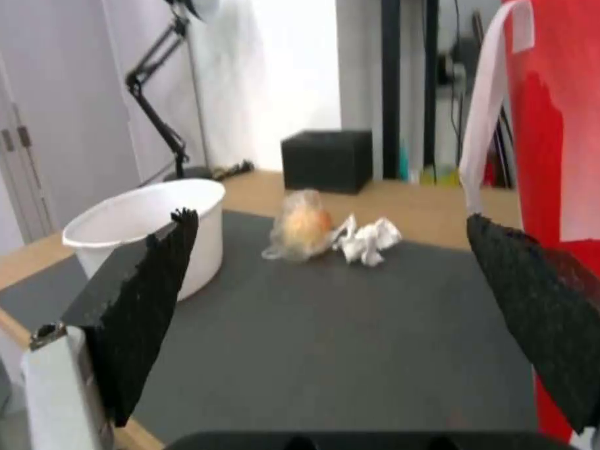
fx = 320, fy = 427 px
Question: What's the depth to the point at (579, 21)?
Answer: 149 mm.

Question: What's the depth to the point at (362, 365)?
Answer: 364 mm.

Question: What's the depth to the point at (444, 96)?
Answer: 1776 mm.

